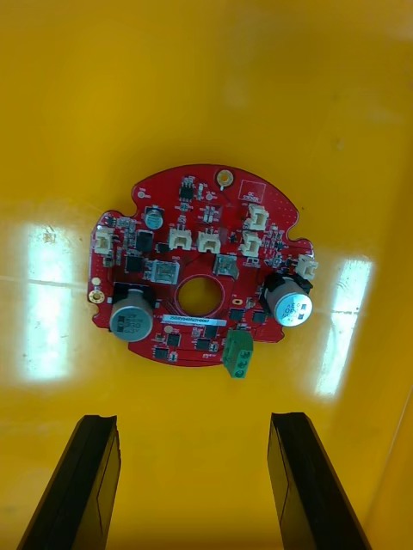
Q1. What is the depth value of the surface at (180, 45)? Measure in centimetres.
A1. 12.6 centimetres

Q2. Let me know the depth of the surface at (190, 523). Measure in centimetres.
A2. 18.8 centimetres

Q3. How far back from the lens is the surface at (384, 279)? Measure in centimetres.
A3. 16.4 centimetres

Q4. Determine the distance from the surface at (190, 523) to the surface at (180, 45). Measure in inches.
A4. 9.3 inches

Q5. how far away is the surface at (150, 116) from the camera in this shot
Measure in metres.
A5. 0.130 metres

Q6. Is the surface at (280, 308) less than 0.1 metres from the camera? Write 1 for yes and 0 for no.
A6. 0

